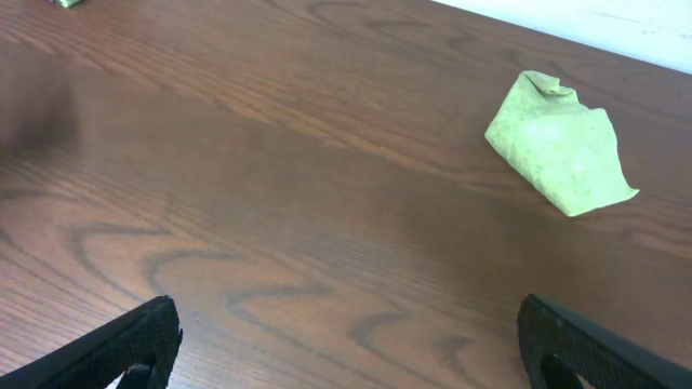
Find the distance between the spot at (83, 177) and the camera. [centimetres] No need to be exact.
42 cm

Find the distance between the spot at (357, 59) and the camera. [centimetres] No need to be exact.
54 cm

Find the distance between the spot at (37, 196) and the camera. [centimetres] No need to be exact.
41 cm

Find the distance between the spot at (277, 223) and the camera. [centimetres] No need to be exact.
41 cm

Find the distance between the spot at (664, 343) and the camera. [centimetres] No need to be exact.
39 cm

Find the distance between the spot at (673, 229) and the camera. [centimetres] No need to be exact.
45 cm

